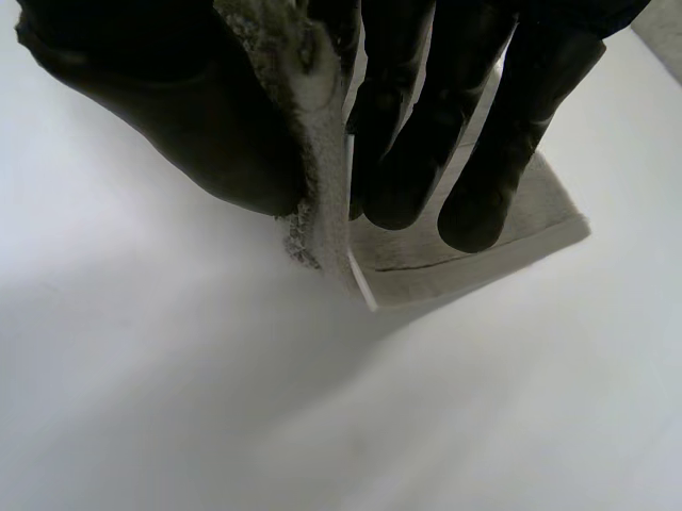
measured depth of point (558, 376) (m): 0.31
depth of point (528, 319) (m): 0.32
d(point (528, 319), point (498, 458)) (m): 0.10
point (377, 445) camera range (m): 0.24
